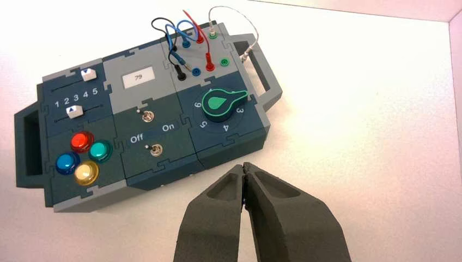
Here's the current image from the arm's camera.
Input: To pick up the red button at (82, 139), how wide is it across?
Output: 2.9cm
Input: what is distance of the red button at (82, 139) to the camera
Output: 32.2cm
Input: What depth does the camera see the green knob at (222, 101) at?
Output: 31.3cm
